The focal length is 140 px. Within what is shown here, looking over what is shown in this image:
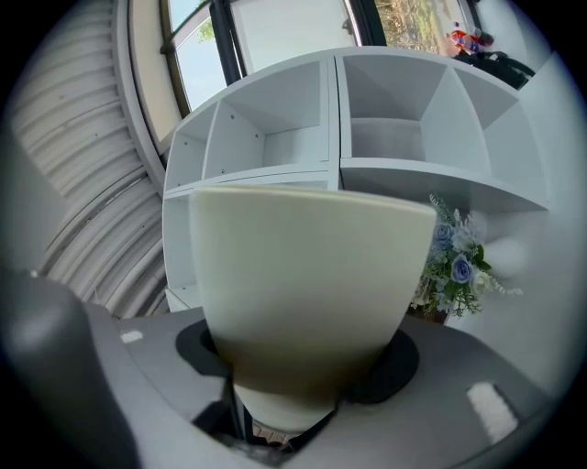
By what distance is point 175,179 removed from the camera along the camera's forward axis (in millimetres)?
431

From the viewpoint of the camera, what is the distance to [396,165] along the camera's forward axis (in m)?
0.148

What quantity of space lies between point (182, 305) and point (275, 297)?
57.3cm

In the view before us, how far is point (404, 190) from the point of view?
0.233 metres

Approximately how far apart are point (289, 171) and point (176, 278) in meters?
0.653

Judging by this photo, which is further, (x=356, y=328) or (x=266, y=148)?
(x=266, y=148)

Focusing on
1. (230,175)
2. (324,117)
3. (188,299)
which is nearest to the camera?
(324,117)

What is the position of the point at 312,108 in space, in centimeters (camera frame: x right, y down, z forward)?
(5.0, -36.6, 32.2)

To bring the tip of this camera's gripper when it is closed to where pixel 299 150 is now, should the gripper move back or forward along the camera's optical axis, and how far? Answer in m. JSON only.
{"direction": "forward", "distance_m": 0.328}

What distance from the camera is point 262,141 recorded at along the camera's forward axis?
18.45 inches

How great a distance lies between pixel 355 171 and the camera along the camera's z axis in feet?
0.613

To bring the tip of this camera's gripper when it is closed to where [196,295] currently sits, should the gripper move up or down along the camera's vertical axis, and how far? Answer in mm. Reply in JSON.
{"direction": "down", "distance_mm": 197}

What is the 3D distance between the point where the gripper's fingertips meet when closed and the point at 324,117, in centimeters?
25.6

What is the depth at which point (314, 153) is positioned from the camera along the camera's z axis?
0.417 meters

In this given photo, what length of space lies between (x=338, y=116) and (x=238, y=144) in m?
0.324

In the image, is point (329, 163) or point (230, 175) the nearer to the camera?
point (329, 163)

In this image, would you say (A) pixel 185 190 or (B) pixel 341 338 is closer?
(B) pixel 341 338

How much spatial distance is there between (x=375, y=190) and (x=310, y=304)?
0.308 meters

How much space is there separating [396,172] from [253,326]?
0.232 m

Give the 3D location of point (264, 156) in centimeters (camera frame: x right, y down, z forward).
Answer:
(-11.7, -29.6, 48.5)

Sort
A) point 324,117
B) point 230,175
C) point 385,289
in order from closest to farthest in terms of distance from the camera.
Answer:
1. point 385,289
2. point 324,117
3. point 230,175

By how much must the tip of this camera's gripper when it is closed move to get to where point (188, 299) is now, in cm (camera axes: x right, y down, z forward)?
(-39.8, 20.2, 31.0)

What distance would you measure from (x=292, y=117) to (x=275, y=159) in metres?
0.157

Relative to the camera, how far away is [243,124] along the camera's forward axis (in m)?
0.367

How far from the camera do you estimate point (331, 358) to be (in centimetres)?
5.6

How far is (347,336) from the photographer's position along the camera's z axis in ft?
0.164

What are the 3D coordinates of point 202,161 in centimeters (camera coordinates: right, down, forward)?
(-42.4, -32.6, 51.9)
